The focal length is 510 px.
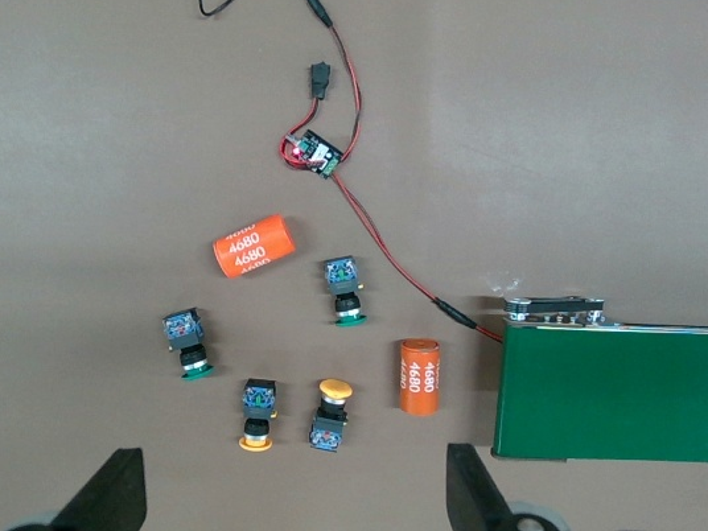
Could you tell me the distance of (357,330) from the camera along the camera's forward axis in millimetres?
618

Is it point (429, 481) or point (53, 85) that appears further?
point (429, 481)

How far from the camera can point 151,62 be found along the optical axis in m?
0.556

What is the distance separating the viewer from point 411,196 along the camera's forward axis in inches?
23.54

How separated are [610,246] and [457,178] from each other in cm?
20.3

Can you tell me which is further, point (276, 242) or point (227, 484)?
point (227, 484)

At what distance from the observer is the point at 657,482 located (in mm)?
669

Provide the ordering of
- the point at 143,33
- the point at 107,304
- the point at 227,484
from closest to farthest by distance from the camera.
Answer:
1. the point at 143,33
2. the point at 107,304
3. the point at 227,484

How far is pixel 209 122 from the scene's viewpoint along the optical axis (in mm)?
570

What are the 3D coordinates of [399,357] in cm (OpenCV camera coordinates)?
(5.5, 11.2, 62.6)

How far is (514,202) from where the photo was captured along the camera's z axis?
1.988ft

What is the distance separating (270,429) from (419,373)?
0.656ft

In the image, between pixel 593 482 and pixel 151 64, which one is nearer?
pixel 151 64

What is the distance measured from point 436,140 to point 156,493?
1.801 feet

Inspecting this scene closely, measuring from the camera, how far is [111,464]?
13.3 centimetres

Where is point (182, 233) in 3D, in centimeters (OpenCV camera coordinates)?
(-19.9, -3.8, 58.7)

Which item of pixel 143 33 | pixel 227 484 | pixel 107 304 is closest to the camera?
pixel 143 33

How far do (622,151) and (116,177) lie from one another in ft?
1.920

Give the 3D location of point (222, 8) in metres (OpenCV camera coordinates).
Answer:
(-0.145, -0.283, 0.553)

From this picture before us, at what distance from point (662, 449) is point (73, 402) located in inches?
26.99

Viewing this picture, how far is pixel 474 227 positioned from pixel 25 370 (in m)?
0.563

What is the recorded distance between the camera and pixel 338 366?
0.623m

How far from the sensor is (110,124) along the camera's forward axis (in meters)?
0.563
